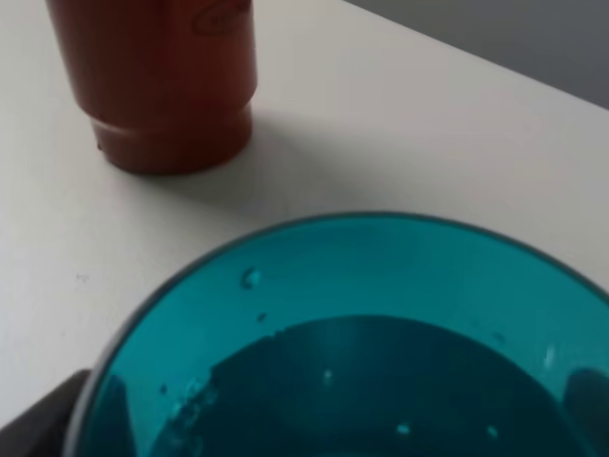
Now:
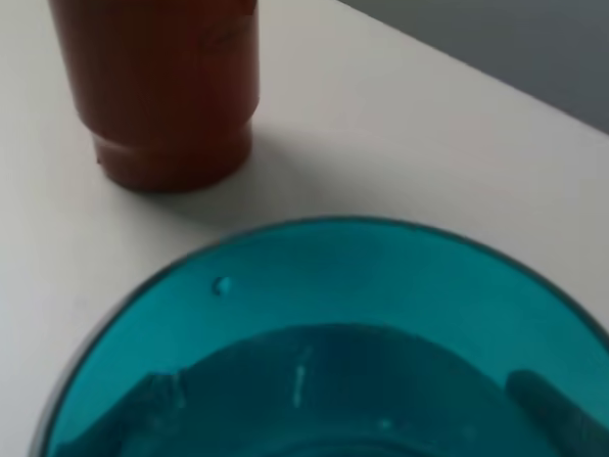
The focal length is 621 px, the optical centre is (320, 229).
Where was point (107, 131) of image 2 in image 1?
[105, 114]
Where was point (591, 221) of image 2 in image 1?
[602, 193]
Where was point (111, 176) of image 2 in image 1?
[113, 160]
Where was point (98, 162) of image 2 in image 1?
[99, 147]
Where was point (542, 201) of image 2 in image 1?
[551, 176]
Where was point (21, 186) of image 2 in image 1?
[22, 173]
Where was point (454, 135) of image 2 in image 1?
[459, 115]
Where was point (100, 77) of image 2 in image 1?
[99, 54]
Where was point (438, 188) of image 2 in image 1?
[445, 166]
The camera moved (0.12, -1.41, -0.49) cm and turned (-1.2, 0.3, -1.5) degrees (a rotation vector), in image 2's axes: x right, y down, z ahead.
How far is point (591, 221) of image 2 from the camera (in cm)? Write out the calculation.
Same point in image 1: (602, 193)
Lens distortion: small
With the camera's turn undone = (602, 193) rotated by (1.2, -0.3, 1.5) degrees = (599, 187)
Shift in y = 187 - 221 = -34 px
Pixels from centre = 187 - 229 = -42 px
Depth = (focal length * move down - pixels from centre * move ahead) / shift = (621 * (-1.41) - (-42) * (-0.49)) / (-34) = (-875.61 - 20.58) / (-34) = -896.19 / (-34) = 26.4 cm
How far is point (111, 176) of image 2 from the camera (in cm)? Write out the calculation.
Same point in image 1: (113, 160)
Lens distortion: small
With the camera's turn undone = (113, 160) rotated by (1.2, -0.3, 1.5) degrees = (111, 141)
Shift in y = 141 - 176 = -35 px
Pixels from centre = 141 - 229 = -88 px
Depth = (focal length * move down - pixels from centre * move ahead) / shift = (621 * (-1.41) - (-88) * (-0.49)) / (-35) = (-875.61 - 43.12) / (-35) = -918.73 / (-35) = 26.2 cm
